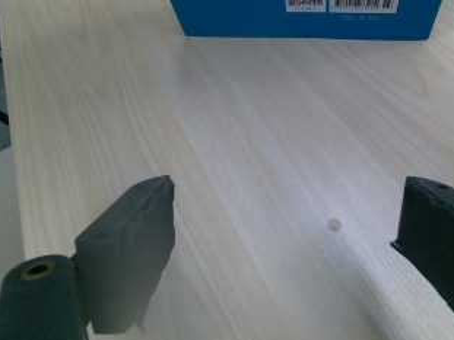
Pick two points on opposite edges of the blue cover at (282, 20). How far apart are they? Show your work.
Actual size ≈ 16.9 cm
Opposite edges: (180, 20), (434, 20)
Apparent size = 434 − 180 = 254 px
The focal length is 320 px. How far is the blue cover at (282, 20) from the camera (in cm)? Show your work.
Depth = focal length × actual size / apparent size = 320 × 16.9 / 254 = 21.3 cm
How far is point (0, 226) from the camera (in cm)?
25.9
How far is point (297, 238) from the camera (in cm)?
15.2
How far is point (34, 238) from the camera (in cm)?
17.8
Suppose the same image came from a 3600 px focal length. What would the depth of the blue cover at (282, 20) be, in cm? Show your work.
Depth = focal length × actual size / apparent size = 3600 × 16.9 / 254 = 239.5 cm
